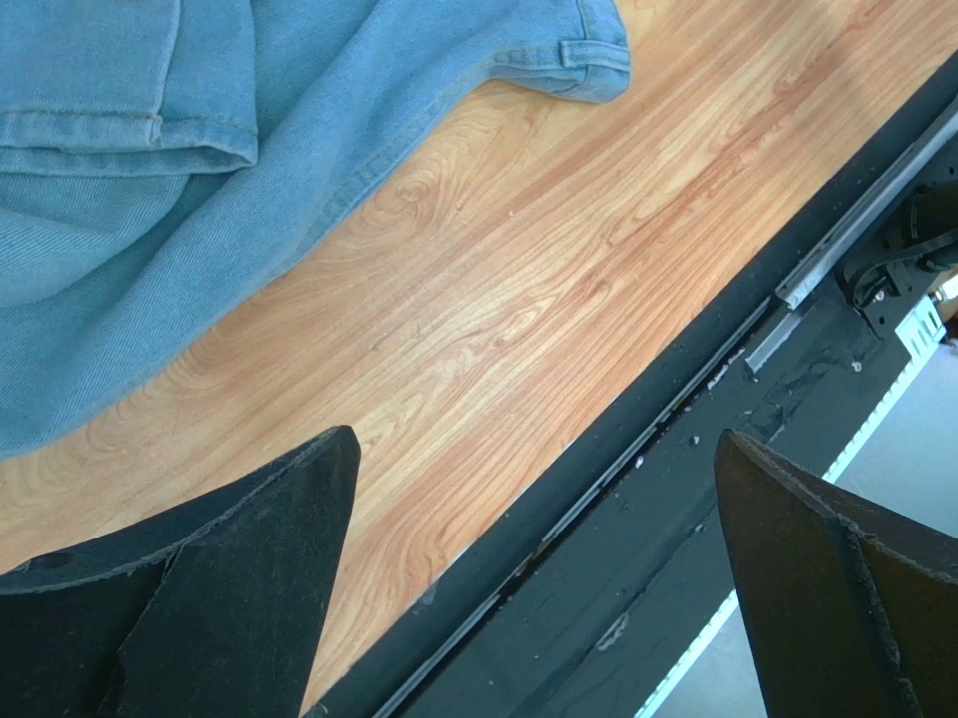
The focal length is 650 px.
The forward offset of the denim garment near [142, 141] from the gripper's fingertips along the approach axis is 14 cm.
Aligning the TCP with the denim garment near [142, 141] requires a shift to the left.
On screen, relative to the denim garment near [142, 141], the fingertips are lower.
